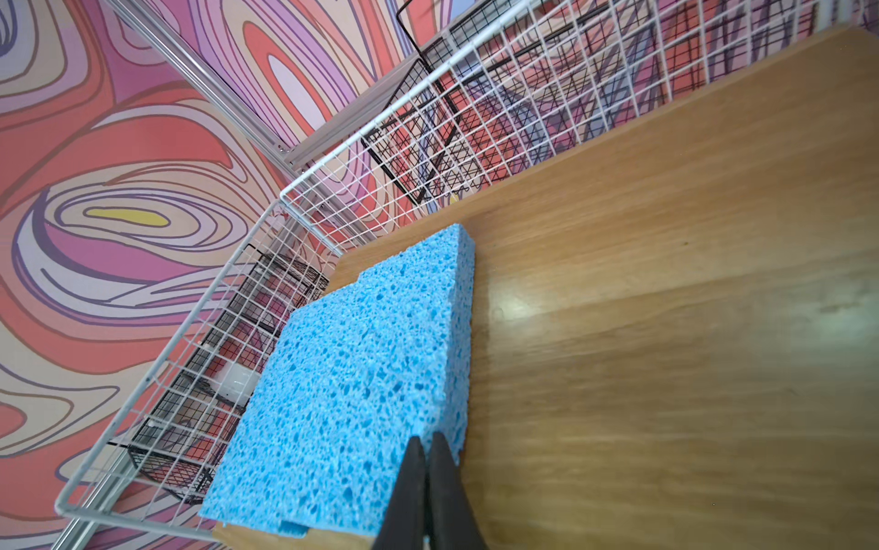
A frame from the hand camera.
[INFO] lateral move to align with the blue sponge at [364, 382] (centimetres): left by 2
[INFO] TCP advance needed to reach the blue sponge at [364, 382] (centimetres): 4
